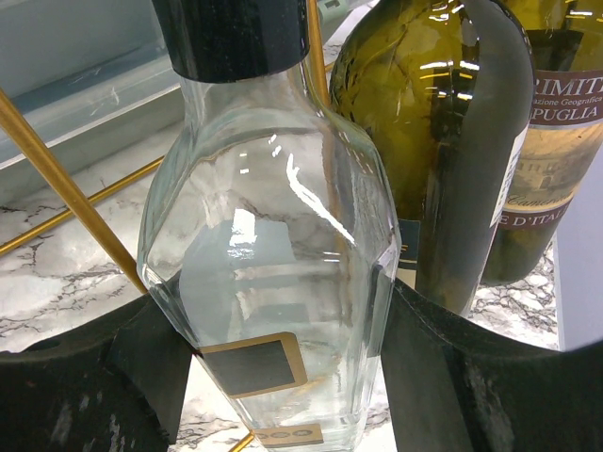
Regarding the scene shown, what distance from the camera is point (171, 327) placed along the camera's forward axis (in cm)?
10.5

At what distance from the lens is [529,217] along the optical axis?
21.9 cm

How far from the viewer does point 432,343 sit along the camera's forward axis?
7.4 centimetres

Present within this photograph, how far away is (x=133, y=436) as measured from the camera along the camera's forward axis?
0.270ft

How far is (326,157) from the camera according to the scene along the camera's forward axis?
89 mm

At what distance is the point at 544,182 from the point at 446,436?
0.177 metres

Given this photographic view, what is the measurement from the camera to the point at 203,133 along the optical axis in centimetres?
8.5

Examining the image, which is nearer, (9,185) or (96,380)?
(96,380)

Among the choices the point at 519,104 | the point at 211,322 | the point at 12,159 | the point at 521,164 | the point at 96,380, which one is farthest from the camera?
the point at 521,164

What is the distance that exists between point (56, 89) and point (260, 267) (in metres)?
0.114

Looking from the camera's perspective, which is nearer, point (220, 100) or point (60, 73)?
point (220, 100)

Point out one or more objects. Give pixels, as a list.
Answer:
- clear bottle (268, 217)

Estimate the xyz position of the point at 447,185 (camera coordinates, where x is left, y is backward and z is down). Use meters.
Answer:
(-0.053, -0.136, -0.016)

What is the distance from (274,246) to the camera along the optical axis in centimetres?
8.6

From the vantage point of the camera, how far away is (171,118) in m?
0.254

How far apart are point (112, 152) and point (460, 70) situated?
0.720 feet

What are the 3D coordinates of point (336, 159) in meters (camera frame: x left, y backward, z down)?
(-0.008, -0.091, -0.017)

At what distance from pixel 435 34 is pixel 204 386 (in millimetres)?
240
